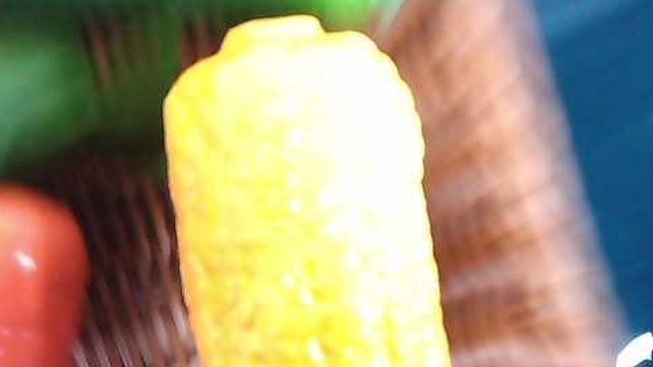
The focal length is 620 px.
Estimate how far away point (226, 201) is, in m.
0.091
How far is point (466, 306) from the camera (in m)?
0.163
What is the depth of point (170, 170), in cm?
9.7
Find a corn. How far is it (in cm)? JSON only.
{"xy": [293, 129], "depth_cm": 8.8}
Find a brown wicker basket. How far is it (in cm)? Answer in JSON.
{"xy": [530, 315], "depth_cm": 15.0}
